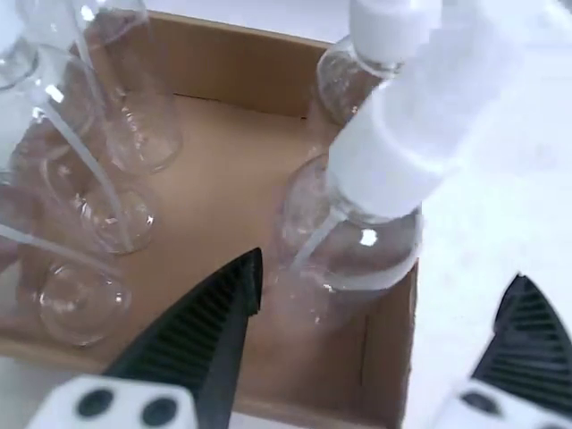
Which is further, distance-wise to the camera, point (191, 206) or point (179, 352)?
point (191, 206)

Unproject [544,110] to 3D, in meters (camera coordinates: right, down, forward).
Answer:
(0.167, -0.070, 0.271)

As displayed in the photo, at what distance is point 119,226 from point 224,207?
0.051m

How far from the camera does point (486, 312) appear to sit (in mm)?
206

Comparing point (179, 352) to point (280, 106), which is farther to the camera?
point (280, 106)

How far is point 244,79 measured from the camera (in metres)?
0.216

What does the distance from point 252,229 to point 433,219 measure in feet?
0.330

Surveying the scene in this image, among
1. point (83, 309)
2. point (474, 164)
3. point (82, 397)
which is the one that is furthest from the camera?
point (474, 164)

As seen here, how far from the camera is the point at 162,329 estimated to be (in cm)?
9.5

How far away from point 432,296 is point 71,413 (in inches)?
6.89

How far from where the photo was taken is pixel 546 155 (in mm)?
256

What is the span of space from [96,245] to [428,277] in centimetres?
16.6

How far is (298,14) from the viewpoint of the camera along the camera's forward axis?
274 mm

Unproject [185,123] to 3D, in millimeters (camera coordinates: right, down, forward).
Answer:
(-63, -52, 228)

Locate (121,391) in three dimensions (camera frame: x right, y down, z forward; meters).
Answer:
(-0.032, 0.032, 0.074)

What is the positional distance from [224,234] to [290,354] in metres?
0.067

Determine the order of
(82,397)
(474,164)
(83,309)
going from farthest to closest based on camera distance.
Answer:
(474,164)
(83,309)
(82,397)

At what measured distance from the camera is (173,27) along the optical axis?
197mm

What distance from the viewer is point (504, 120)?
0.263 m

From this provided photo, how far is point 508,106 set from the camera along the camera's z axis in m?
0.269

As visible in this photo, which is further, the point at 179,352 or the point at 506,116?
the point at 506,116

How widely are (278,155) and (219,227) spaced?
0.054 m

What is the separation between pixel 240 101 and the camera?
0.231 meters
